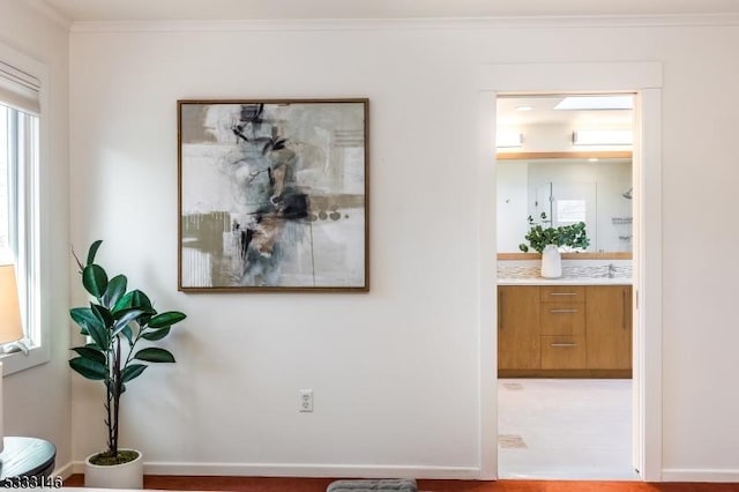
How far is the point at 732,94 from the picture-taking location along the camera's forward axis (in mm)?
3025

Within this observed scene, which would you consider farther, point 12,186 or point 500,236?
point 500,236

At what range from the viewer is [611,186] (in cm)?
579

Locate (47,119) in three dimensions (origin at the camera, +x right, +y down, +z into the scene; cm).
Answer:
(-165, -65, 298)

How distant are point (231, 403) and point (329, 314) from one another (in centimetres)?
72

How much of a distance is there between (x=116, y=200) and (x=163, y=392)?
1.08 m

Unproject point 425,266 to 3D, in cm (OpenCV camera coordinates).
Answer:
(30, 11, 312)

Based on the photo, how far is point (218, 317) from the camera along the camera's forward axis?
10.4ft

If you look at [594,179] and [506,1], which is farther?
[594,179]

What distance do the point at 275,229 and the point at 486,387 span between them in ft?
4.60

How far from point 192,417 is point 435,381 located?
52.7 inches

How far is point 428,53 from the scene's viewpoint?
3.09 m

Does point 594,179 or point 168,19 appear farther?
point 594,179

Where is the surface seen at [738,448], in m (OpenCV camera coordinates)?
(1.93, 1.06, 3.04)

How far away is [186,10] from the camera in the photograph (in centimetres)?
296

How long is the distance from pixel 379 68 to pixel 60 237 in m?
1.92

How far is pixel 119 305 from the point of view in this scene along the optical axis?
2.89m

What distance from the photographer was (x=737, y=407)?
120 inches

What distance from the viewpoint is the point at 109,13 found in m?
3.00

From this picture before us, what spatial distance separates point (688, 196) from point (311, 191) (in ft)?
6.51

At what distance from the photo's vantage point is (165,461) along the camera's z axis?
3184 millimetres
